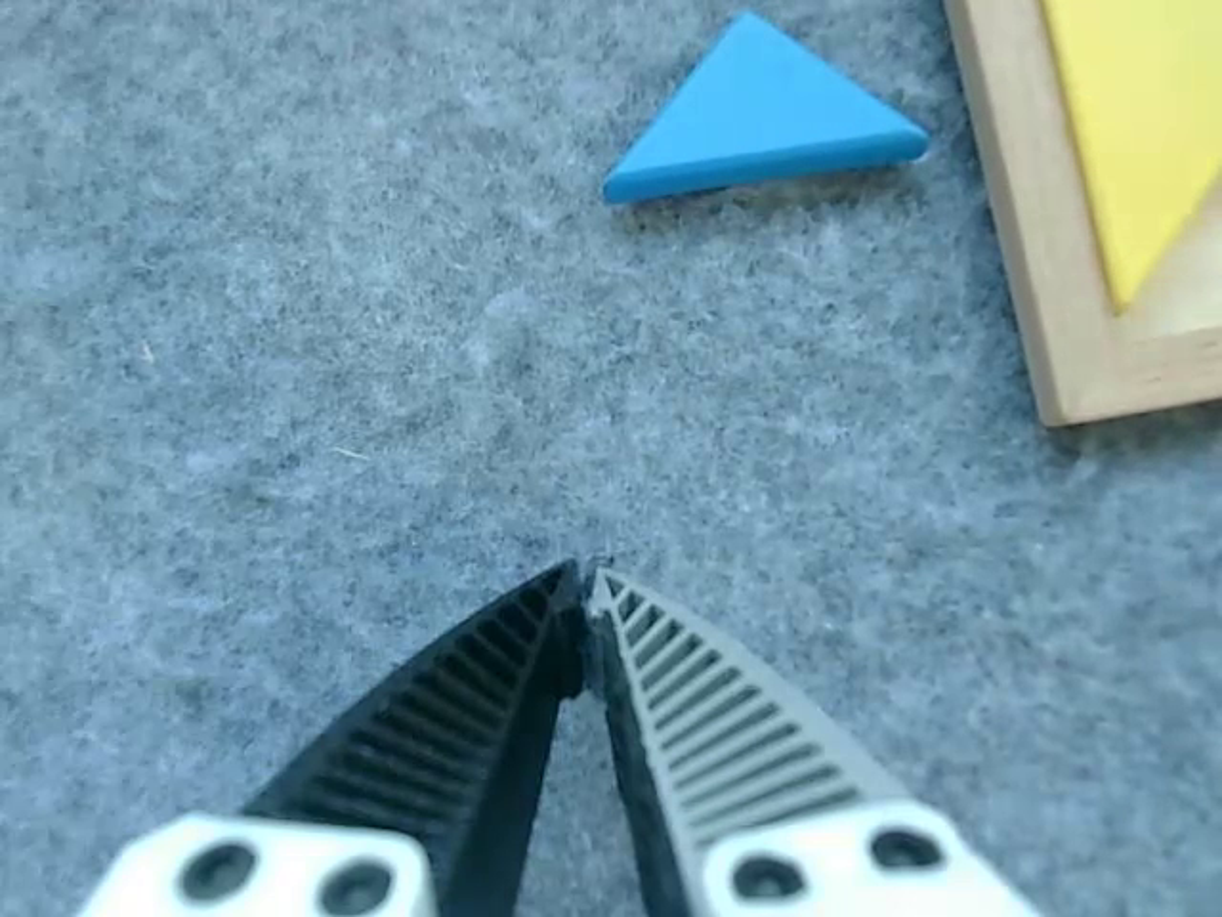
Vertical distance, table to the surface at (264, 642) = 0 centimeters.
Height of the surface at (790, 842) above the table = 6 centimeters.
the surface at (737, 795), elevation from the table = 5 centimeters.
